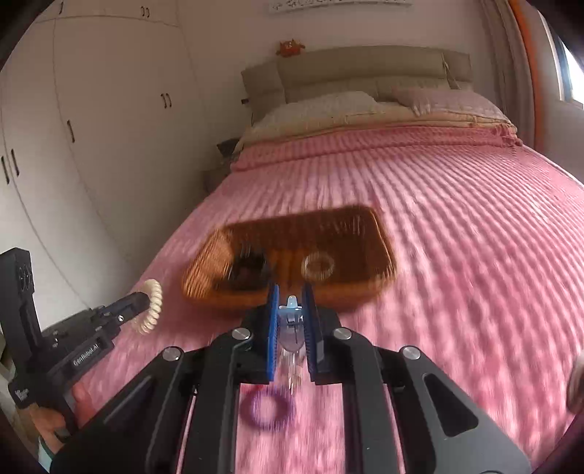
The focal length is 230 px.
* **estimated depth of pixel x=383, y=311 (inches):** 10
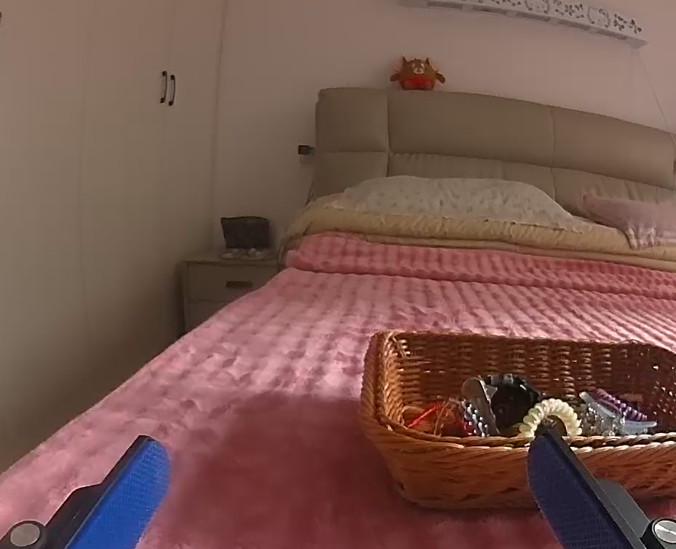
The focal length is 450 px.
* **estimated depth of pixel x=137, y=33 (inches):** 49
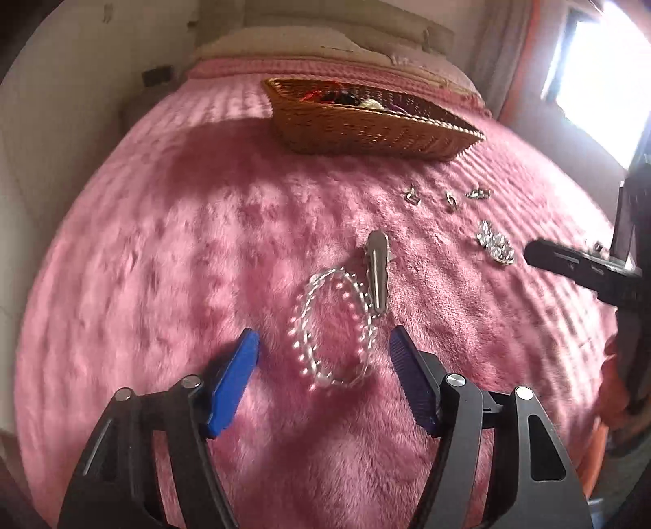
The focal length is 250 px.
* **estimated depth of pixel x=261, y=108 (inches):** 13
